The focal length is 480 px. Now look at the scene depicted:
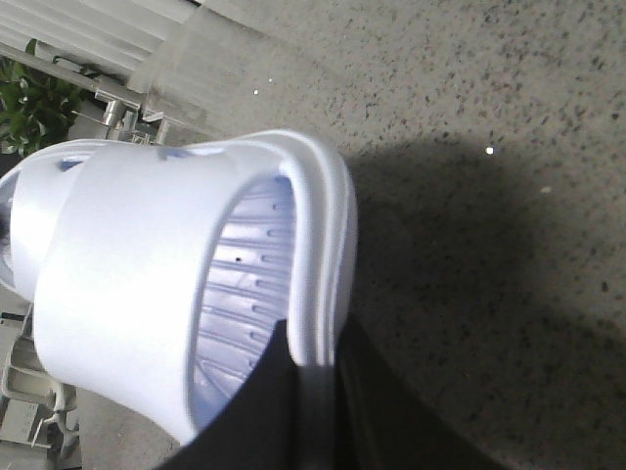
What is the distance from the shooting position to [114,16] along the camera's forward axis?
38.25 inches

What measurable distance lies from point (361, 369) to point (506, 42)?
0.474 ft

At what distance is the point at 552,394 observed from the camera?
127mm

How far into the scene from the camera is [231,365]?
155mm

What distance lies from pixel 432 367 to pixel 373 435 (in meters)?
0.101

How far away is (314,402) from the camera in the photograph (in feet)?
0.281

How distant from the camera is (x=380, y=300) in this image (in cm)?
19.5

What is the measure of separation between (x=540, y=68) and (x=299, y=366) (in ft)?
0.434

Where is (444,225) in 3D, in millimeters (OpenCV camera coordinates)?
(47, 0, 177)

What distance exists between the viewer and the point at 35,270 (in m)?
0.219

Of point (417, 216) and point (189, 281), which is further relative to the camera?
point (417, 216)

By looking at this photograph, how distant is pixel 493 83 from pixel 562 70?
0.027 meters

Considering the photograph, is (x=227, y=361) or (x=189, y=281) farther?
(x=227, y=361)

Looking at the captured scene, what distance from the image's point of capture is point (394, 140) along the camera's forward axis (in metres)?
0.219

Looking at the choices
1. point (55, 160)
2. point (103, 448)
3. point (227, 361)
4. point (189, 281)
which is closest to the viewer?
point (189, 281)

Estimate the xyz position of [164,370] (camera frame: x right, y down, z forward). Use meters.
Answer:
(-0.040, 0.038, 0.127)

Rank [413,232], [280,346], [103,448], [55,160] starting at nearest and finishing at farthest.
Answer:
1. [280,346]
2. [413,232]
3. [55,160]
4. [103,448]

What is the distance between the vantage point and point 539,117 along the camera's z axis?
6.14 inches

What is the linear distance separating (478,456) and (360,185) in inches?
6.92

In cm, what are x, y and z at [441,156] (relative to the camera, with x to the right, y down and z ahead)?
(4.9, -2.7, 19.0)

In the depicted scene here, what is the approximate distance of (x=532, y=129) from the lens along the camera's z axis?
6.18 inches
